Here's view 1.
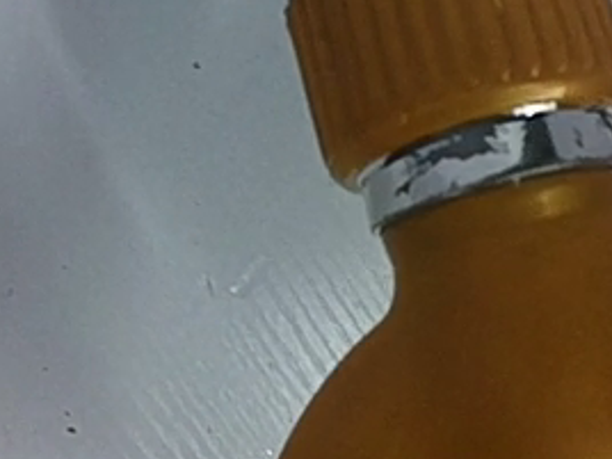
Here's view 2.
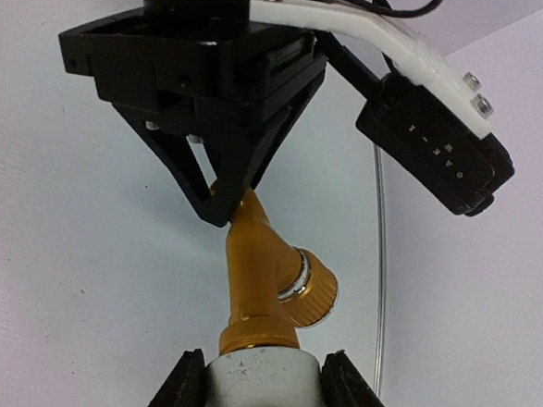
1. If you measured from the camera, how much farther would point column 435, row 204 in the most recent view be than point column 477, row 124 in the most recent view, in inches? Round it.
Approx. 17 inches
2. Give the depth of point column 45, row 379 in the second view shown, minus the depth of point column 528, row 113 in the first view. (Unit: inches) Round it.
4 inches
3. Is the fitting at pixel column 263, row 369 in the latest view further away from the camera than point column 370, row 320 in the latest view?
No
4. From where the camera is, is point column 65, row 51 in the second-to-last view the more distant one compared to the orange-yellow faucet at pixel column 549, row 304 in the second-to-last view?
Yes
